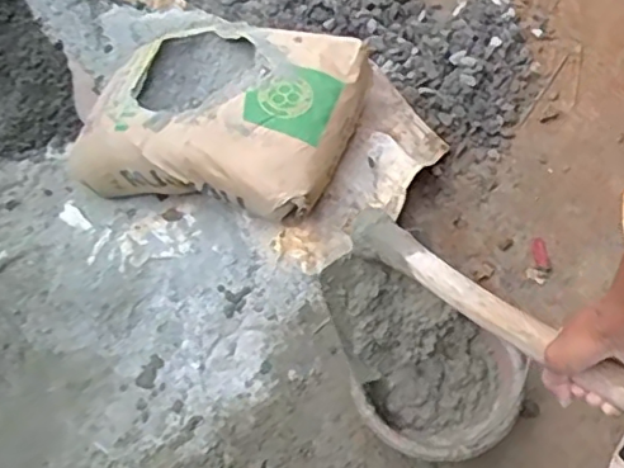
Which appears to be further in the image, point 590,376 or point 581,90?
point 581,90

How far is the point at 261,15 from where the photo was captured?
1648 millimetres

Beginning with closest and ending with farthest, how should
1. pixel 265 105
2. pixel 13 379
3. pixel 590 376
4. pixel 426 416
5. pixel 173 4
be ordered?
pixel 590 376 < pixel 426 416 < pixel 265 105 < pixel 13 379 < pixel 173 4

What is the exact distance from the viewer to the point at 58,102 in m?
1.579

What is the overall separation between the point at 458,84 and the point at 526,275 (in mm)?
456

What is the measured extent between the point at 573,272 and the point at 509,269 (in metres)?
0.122

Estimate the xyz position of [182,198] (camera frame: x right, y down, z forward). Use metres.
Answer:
(-0.243, -0.069, 1.389)

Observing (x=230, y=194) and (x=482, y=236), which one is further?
(x=482, y=236)

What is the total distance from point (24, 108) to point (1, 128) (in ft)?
0.203

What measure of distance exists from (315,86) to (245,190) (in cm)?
22.0

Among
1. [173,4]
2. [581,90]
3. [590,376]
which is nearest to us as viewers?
[590,376]

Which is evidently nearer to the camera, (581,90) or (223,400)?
(223,400)

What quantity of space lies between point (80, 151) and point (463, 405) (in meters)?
0.838

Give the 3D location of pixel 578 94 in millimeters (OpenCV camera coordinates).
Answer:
(588, -307, 1511)

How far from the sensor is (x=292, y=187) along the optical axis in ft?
3.910

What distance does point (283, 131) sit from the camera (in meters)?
1.219

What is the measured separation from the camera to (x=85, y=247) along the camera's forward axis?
1.413m

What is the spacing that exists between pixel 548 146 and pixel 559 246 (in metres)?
0.250

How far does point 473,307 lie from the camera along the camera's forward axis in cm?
75.6

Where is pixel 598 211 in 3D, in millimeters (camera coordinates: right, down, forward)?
(566, -45, 1368)

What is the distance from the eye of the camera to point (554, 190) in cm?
140.6

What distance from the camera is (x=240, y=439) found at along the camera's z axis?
1.226 m

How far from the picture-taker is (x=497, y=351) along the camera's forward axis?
3.657 ft
